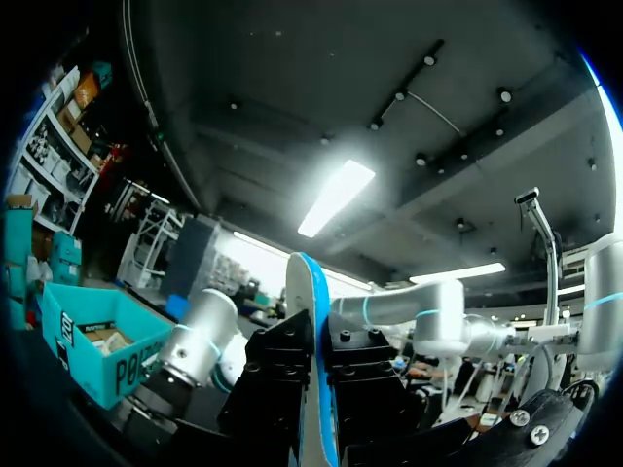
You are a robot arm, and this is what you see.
Can you tell how far the surface at [470, 253] is from the camera (meters)? Answer in a sentence. -> The surface at [470, 253] sits about 3.01 m away.
Straight-line distance, the surface at [284, 88] to the surface at [470, 253] (meters)? Answer in a sentence. -> It comes to 3.84 m.
Can you tell me which is farther away, the surface at [332, 227] or the surface at [480, 212]? Answer in a sentence. -> The surface at [332, 227] is farther.
